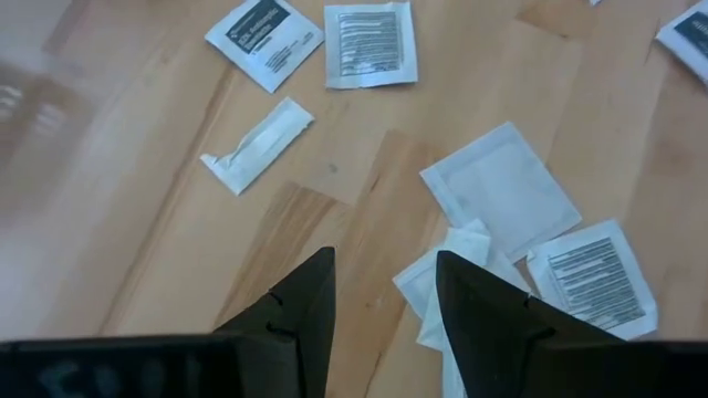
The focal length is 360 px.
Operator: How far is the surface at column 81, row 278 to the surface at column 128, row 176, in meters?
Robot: 0.059 meters
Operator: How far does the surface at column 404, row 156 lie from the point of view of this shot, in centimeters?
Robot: 19.6 centimeters
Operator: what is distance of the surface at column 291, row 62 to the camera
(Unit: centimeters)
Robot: 20.9 centimeters
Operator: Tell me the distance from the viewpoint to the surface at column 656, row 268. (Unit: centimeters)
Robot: 17.9 centimeters
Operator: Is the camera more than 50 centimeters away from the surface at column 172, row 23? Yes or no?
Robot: No
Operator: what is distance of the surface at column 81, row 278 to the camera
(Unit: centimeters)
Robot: 19.0 centimeters
